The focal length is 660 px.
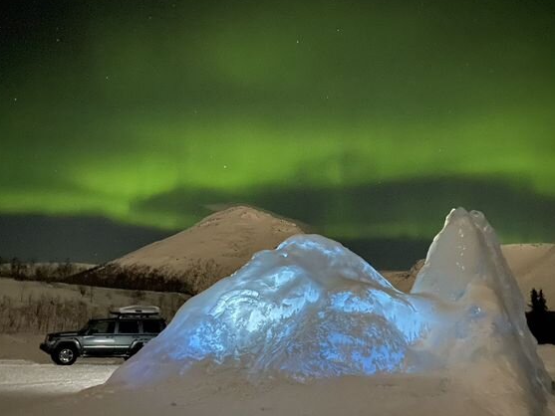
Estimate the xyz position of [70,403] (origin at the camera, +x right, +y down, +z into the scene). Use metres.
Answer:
(-3.15, 2.98, 9.99)

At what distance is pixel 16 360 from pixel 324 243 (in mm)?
17982

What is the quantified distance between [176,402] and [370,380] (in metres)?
2.88

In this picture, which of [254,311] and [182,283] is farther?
[182,283]

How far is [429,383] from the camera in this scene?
9.37 meters

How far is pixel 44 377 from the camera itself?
1760cm

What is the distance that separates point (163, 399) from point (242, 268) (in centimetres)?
303

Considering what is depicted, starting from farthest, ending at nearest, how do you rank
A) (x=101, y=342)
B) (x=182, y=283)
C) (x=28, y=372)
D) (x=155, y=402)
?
(x=182, y=283)
(x=101, y=342)
(x=28, y=372)
(x=155, y=402)

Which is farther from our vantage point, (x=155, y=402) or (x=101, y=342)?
(x=101, y=342)

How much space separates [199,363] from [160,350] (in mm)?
986

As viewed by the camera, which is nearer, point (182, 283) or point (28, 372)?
point (28, 372)

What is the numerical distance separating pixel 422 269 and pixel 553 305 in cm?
6467

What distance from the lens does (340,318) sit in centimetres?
1056

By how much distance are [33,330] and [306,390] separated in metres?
34.2

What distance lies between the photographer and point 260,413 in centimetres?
897

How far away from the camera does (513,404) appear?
8.35 meters

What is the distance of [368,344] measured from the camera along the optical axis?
1040cm

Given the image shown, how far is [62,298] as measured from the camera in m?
46.6

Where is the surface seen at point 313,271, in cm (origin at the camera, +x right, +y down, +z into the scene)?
(63, 112, 1158)

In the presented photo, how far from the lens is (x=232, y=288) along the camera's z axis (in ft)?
37.9

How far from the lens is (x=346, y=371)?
10089mm

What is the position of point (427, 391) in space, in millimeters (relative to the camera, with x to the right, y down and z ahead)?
(2101, 2569, 9110)

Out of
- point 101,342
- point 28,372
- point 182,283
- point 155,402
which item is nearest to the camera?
point 155,402
